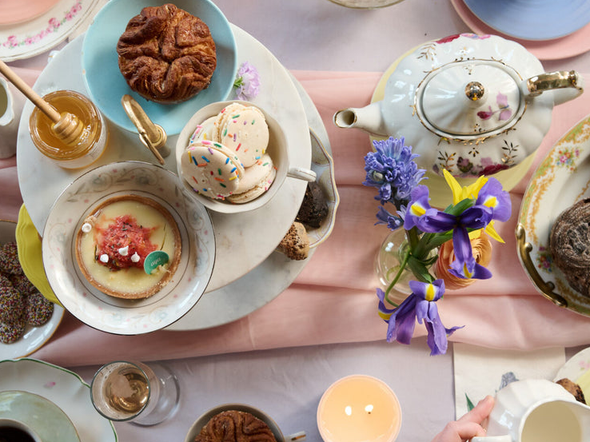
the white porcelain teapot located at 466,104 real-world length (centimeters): 22
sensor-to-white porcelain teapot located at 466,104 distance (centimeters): 68
